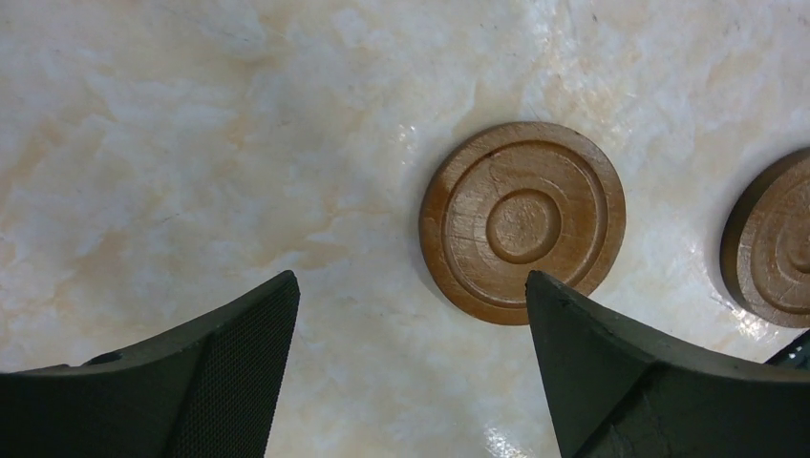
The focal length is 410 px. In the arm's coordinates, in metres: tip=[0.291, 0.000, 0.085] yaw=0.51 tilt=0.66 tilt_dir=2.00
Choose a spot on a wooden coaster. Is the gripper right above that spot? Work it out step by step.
Wooden coaster: pixel (522, 215)
Where the gripper would land: (403, 236)
Gap right in the image ≈ 0.064 m
Gap up in the image ≈ 0.011 m
Image right, in the arm's axes = (cos(yaw), sin(yaw)) = (cos(0.51), sin(0.51)) = (0.873, 0.488)
Image up, in the arm's axes = (-sin(yaw), cos(yaw)) = (-0.488, 0.873)
Move = gap right × image right + gap up × image up = 0.064 × (0.873, 0.488) + 0.011 × (-0.488, 0.873) = (0.051, 0.041) m
Target = tip + move = (0.291, 0.000) + (0.051, 0.041) = (0.342, 0.041) m
Length of the move = √(0.051² + 0.041²) = 0.065 m
Lined up (within 0.02 m)? 0.065 ≥ 0.02, so no
